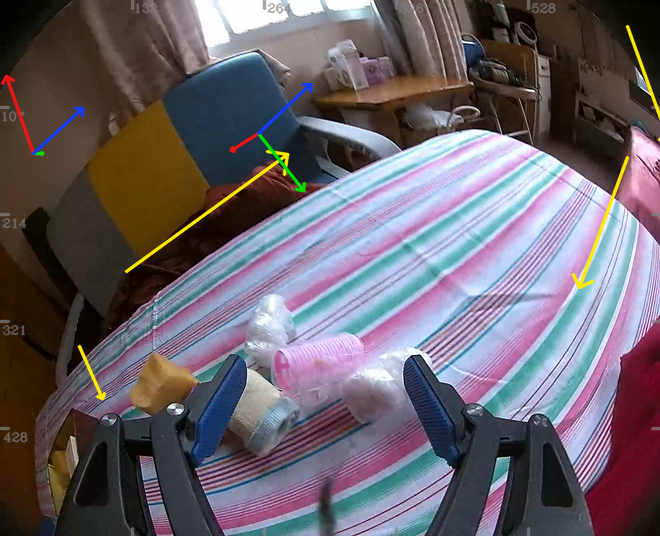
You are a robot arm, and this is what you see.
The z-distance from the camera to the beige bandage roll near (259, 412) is 0.170 m.
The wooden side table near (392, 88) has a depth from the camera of 0.713 m.
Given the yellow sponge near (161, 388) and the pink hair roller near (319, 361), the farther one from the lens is the yellow sponge.
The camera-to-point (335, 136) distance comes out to 0.595 m.
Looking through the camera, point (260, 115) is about 0.689 m away.
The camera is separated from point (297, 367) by 0.157 m.
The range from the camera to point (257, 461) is 0.177 m.
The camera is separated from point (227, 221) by 0.479 m.
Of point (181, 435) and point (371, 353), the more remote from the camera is point (371, 353).
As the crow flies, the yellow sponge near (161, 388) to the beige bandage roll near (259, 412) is 0.113 m.
